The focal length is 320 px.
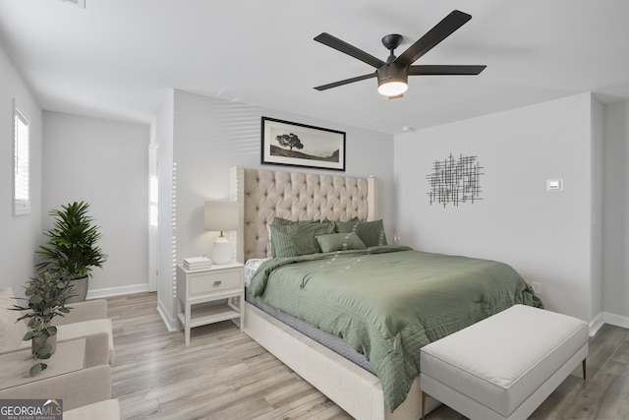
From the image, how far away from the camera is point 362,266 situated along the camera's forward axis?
2.78 m

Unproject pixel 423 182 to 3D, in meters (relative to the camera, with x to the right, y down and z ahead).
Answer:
(1.60, -0.41, 4.68)

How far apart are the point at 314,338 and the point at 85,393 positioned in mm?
1390

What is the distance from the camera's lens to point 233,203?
3.12 metres

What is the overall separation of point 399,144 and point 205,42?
11.4 ft

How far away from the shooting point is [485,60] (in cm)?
247

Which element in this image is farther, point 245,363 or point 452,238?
point 452,238

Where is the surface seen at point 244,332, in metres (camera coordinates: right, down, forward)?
(-0.69, 1.20, 3.11)

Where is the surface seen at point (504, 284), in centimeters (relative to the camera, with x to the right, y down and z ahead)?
(159, 62, 265)

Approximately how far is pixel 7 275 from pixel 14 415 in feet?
6.38

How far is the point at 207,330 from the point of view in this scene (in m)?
3.19

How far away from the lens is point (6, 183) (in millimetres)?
2400

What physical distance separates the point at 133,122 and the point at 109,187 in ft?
3.14

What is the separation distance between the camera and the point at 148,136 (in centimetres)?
455

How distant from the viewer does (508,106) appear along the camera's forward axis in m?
3.61

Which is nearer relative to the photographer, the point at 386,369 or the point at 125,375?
the point at 386,369

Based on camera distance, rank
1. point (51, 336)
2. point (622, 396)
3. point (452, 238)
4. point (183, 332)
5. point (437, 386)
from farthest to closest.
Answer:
point (452, 238) → point (183, 332) → point (622, 396) → point (437, 386) → point (51, 336)

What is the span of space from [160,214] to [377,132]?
3254mm

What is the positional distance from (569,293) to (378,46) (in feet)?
10.4

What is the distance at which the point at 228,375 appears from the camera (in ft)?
7.74

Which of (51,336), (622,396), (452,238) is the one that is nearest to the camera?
(51,336)

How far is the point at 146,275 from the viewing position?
4.55m

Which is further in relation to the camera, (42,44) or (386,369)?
(42,44)
